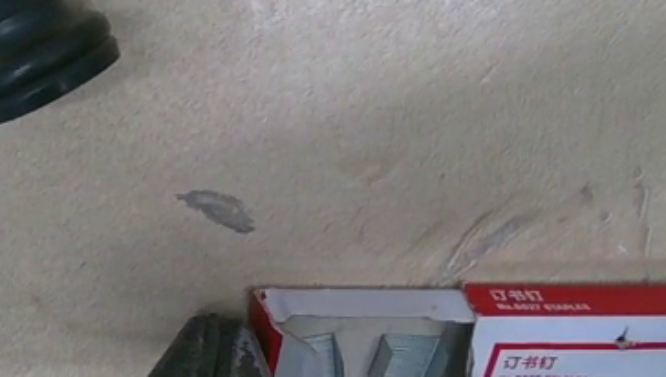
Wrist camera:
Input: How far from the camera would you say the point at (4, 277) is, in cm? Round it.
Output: That's 13 centimetres.
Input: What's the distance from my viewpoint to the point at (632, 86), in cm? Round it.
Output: Estimated at 14 centimetres.
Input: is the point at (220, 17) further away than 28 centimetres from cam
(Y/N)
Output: N.
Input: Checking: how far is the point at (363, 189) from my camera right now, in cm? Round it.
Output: I'd estimate 14 centimetres.
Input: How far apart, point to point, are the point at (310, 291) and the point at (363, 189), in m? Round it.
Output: About 0.02 metres.
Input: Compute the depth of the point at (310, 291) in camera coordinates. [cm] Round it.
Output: The point at (310, 291) sits about 15 centimetres away.
